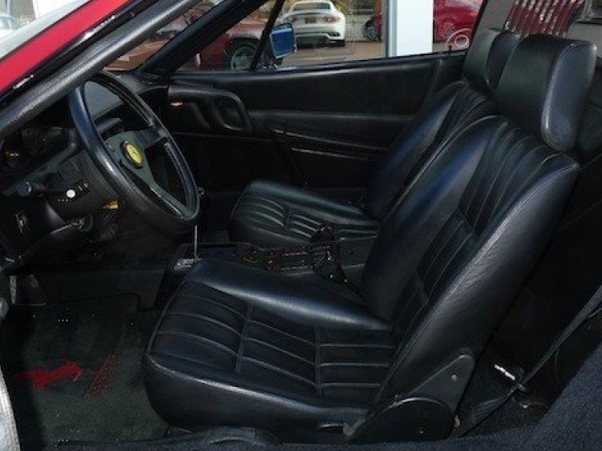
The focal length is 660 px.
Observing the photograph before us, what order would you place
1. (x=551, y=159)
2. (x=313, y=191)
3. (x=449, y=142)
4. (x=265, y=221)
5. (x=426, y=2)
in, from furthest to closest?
(x=426, y=2), (x=313, y=191), (x=265, y=221), (x=449, y=142), (x=551, y=159)

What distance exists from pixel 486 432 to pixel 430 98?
1727mm

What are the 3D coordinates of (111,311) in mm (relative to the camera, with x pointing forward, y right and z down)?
(2579, -743, 336)

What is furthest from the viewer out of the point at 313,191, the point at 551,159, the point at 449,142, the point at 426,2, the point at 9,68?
the point at 426,2

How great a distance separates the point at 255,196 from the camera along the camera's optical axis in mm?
2760

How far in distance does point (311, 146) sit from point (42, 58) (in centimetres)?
232

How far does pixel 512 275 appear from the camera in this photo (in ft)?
4.34

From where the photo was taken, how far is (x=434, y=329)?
1.35 metres

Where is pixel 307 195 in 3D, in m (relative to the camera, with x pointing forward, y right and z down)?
(2.81, 0.03, -0.13)

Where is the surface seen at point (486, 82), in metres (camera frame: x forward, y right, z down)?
(2.04, 0.58, -0.45)

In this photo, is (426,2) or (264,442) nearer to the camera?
(264,442)

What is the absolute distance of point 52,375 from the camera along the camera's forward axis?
2285 millimetres

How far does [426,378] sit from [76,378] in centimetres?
138

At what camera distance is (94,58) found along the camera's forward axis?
104 centimetres

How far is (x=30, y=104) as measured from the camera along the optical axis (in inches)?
39.0

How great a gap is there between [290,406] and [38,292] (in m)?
1.38

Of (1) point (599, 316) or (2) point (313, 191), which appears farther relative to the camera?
(2) point (313, 191)

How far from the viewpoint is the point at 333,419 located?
1.43 meters

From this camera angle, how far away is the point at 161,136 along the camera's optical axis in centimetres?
211

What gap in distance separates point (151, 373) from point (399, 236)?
0.73m

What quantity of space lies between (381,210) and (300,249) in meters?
0.43

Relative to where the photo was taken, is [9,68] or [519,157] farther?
[519,157]

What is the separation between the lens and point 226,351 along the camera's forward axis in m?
1.59
